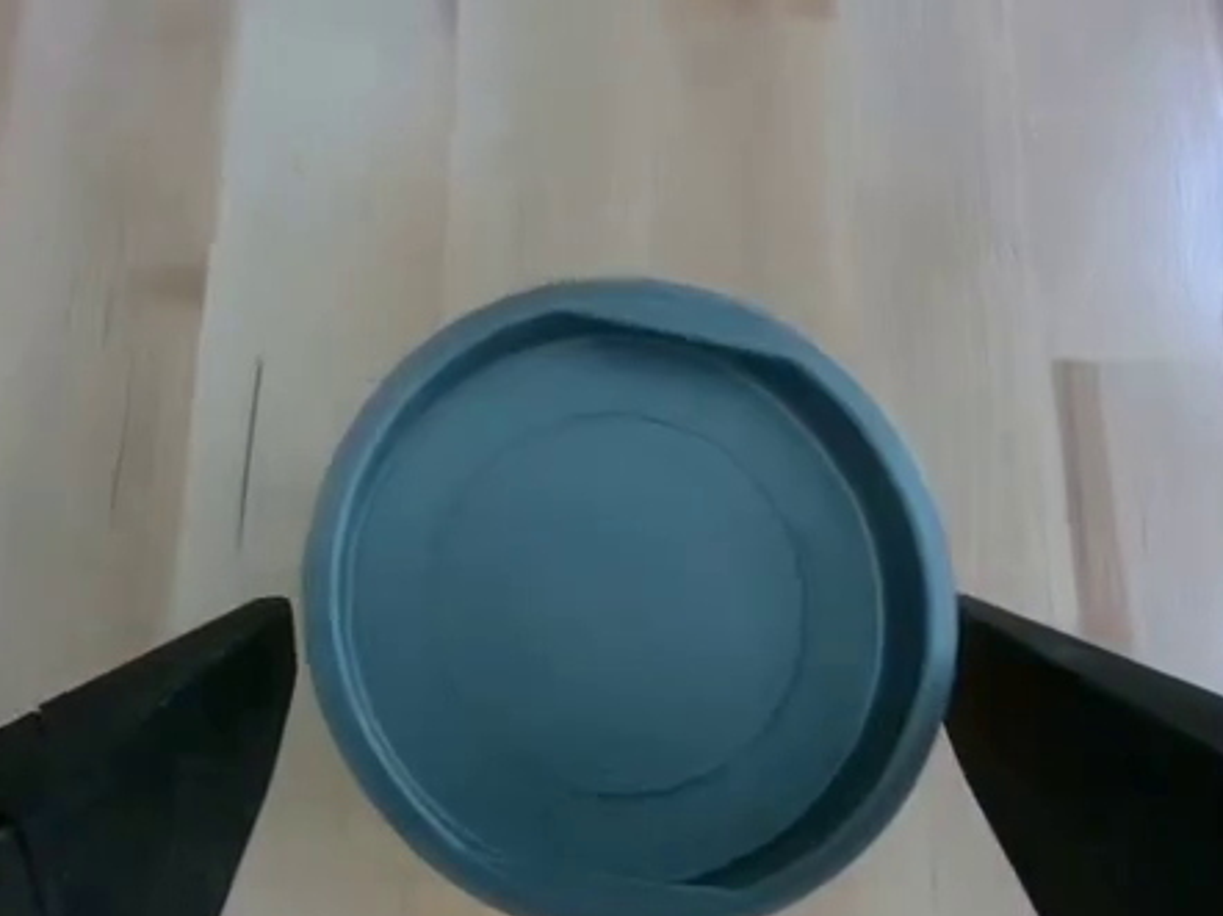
I'm curious how wide the can located at <632, 615> is. (Unit: centimetres) Leave out the unit. 6.6
Along the viewing direction, how far away is the can located at <632, 615>? (Unit: centimetres) Leave out the unit. 9.3
